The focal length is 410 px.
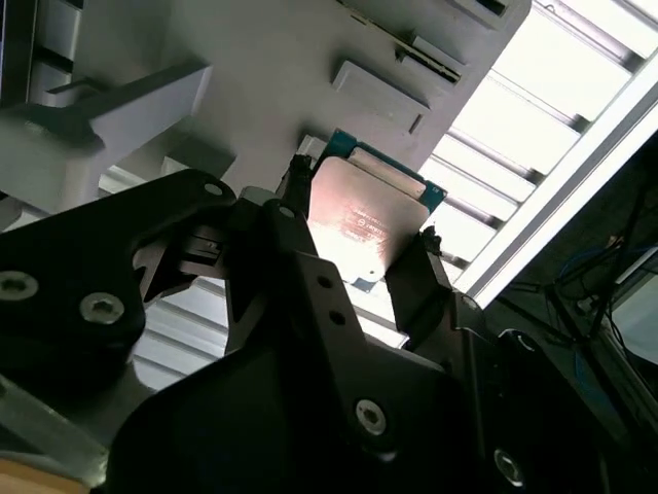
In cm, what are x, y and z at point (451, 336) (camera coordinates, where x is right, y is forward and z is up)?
(3.1, 10.2, -2.3)

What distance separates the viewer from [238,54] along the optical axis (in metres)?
0.235

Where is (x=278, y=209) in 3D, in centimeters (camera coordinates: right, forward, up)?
(-1.3, 10.9, 0.9)

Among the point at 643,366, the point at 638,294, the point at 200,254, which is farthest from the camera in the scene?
the point at 643,366

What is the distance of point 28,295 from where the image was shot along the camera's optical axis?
0.060 metres

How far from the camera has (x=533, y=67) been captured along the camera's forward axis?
232mm

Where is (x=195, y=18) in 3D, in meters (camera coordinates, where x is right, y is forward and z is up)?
(-0.074, 0.227, 0.127)

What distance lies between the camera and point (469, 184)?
0.274 m

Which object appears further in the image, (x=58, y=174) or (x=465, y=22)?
(x=465, y=22)

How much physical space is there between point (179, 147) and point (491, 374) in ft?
0.747

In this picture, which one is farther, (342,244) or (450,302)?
(342,244)

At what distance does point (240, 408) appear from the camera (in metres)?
0.062

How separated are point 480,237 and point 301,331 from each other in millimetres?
248

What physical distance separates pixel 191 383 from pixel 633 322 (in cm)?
146.6

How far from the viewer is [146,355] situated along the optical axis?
38.6cm

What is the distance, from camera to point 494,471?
0.062 metres

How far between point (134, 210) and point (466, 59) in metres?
0.207

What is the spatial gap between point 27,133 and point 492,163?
245 mm

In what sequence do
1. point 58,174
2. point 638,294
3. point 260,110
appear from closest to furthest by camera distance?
point 58,174 < point 260,110 < point 638,294

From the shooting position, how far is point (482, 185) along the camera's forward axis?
27.4 centimetres

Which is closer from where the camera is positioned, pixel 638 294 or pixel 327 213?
pixel 327 213

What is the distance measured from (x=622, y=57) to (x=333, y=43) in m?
0.163

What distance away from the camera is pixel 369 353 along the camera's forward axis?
0.074 metres
